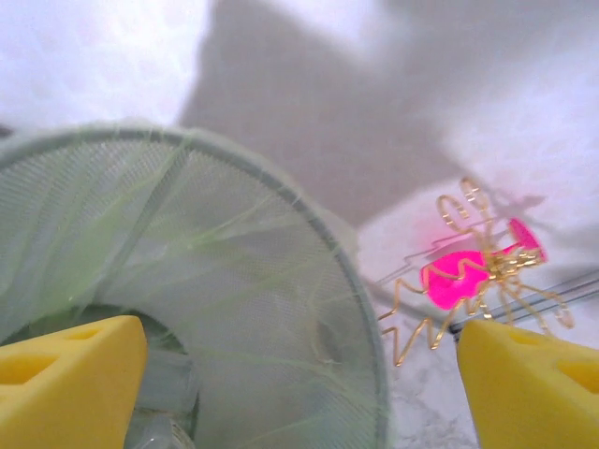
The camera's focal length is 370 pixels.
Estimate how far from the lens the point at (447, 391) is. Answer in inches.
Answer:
29 in
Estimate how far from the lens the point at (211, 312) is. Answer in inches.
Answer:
15 in
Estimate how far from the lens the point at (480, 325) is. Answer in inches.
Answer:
3 in
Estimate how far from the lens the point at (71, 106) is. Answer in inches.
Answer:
17 in
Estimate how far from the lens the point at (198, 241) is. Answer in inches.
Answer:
13 in
